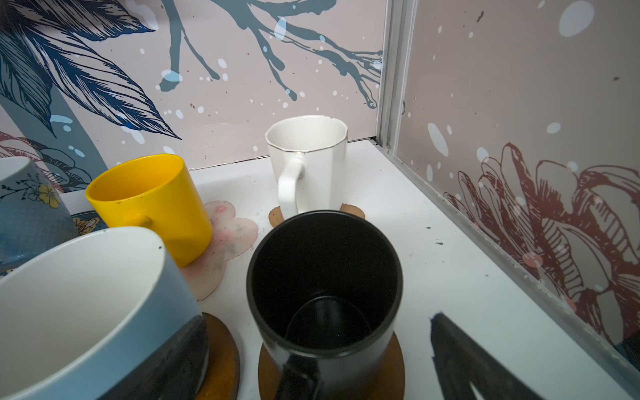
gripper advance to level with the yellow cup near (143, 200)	104 millimetres
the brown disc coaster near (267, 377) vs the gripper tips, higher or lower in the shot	Lower
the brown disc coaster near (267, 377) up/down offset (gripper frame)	Down by 93 millimetres
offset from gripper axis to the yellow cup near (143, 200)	Left by 149 millimetres and up by 1 millimetre
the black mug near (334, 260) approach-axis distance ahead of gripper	71 millimetres
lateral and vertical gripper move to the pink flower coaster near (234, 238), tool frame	Left by 107 millimetres and down by 81 millimetres
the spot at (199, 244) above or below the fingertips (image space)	Above
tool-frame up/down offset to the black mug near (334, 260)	Down by 29 millimetres
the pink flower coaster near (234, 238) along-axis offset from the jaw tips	168 millimetres
